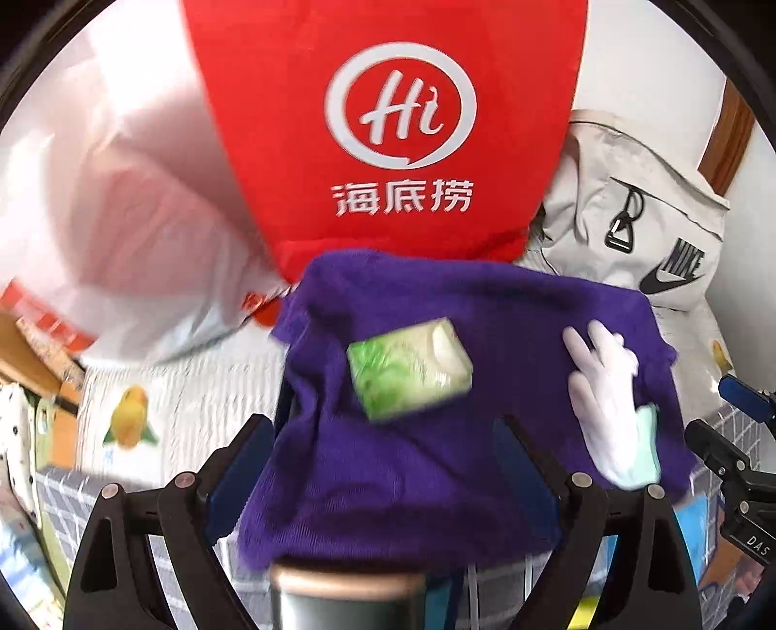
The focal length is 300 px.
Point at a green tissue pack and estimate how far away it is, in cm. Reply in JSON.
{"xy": [405, 370], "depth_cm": 19.0}
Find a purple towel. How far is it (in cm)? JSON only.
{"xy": [416, 488], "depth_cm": 17.4}
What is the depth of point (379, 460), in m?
0.18
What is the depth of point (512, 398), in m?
0.21
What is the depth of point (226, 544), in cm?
14.6
